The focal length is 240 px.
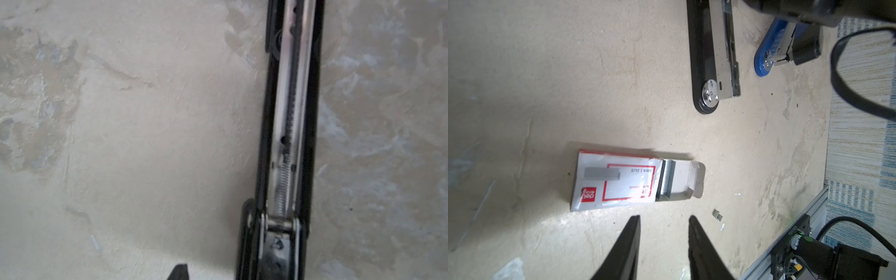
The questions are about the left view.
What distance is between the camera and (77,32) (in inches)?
5.95

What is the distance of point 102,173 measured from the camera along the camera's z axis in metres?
0.140

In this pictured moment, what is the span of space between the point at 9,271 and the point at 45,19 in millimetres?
144

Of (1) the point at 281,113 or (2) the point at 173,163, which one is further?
(2) the point at 173,163

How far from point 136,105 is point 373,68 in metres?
0.131

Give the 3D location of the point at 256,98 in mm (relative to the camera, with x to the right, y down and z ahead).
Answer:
(18, -21, 133)

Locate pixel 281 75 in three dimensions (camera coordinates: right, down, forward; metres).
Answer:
(0.027, -0.029, 0.116)

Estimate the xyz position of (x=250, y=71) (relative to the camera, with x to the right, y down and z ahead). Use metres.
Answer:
(0.015, -0.035, 0.135)

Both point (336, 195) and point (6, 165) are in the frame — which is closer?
point (336, 195)

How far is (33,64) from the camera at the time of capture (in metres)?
0.153

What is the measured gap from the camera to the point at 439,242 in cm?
11.5

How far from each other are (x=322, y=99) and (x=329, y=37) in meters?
0.032

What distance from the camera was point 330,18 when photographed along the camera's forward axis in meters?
0.132

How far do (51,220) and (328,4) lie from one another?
194 mm

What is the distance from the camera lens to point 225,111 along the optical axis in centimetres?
13.4

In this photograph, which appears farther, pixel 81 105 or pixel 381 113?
pixel 81 105

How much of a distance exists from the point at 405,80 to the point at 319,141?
5.3 centimetres

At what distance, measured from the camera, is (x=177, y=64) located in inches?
5.54

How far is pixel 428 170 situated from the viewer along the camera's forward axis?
0.119 metres

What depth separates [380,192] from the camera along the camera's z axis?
0.120m
